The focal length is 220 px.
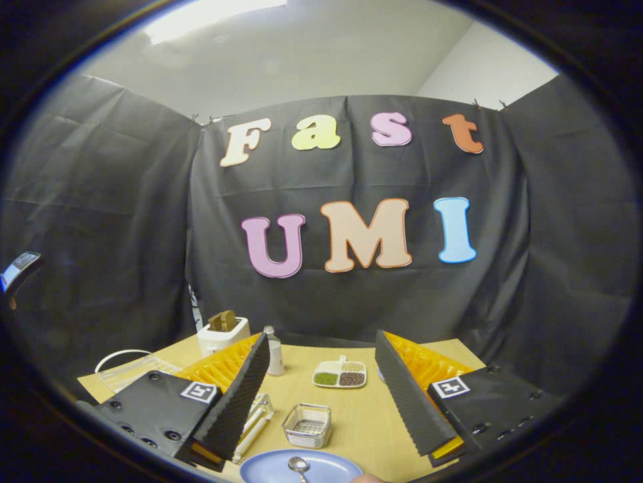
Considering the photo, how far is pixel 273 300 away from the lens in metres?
0.910

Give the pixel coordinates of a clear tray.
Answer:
(127, 369)

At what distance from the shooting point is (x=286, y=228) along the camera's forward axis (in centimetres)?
91.8

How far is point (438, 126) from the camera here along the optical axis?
79.9cm

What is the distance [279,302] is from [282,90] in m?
1.466

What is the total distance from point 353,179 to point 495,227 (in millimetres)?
644

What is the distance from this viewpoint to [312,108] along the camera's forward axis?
0.960 metres

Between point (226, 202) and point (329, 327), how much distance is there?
0.826 meters

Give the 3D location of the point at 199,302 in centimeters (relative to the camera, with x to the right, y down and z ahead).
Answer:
(-64.9, 36.2, 99.8)

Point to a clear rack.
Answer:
[253,422]

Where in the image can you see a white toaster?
(222, 339)

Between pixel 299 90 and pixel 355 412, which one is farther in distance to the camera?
pixel 299 90

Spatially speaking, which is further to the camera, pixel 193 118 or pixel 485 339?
pixel 193 118

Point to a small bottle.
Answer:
(274, 351)

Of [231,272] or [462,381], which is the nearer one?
[462,381]

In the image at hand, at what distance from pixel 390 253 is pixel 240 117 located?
1.203 m

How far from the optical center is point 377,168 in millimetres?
855

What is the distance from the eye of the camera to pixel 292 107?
98.7 cm

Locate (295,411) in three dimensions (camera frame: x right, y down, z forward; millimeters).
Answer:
(-65, 463, 366)

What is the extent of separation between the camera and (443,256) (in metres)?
0.756

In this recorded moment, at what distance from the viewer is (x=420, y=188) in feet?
2.647

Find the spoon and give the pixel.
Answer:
(299, 465)

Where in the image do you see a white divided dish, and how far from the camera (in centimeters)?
(339, 375), 51.6 centimeters
